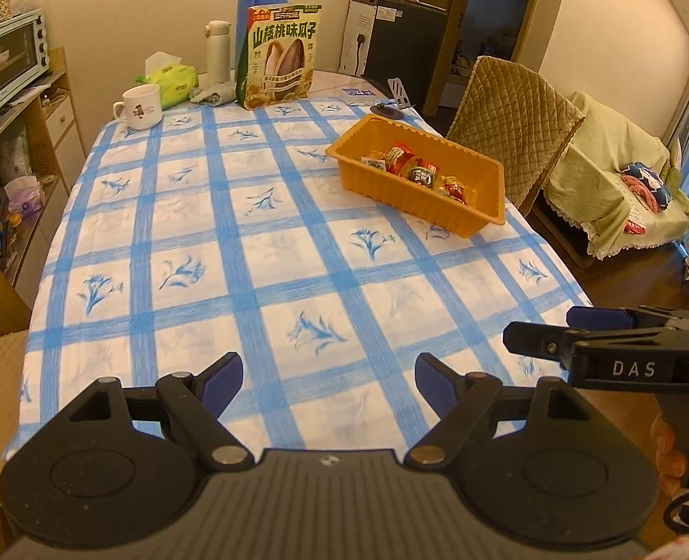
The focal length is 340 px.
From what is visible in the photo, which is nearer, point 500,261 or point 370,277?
point 370,277

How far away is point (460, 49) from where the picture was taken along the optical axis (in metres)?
2.975

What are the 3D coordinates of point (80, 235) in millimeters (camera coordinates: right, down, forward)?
(-371, -62, 369)

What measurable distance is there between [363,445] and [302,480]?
0.251 metres

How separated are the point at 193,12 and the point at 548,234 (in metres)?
2.291

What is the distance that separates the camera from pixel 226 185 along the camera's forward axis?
47.9 centimetres

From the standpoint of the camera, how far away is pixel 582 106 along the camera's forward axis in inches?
58.33

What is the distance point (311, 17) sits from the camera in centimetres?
58.3

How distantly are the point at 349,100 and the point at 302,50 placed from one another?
0.179m

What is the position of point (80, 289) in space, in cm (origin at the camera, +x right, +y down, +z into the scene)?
(-31.6, 1.3, 31.7)

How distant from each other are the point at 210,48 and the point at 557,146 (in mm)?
1021

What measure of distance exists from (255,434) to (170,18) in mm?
1440

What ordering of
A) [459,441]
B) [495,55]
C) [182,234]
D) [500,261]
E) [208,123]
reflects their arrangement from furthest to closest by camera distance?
[495,55]
[208,123]
[500,261]
[182,234]
[459,441]

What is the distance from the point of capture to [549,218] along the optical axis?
197.0 cm

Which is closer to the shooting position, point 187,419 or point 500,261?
point 187,419

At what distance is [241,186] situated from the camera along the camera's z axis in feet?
1.579

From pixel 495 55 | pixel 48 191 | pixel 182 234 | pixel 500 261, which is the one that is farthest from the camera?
pixel 495 55

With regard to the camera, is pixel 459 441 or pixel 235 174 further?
pixel 235 174

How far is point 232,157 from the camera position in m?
0.530

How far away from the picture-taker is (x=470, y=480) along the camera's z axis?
5.1cm

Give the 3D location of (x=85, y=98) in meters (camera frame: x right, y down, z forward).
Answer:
(-1.106, -0.781, 0.975)

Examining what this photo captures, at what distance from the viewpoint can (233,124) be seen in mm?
616

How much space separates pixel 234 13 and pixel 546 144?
122.8 cm
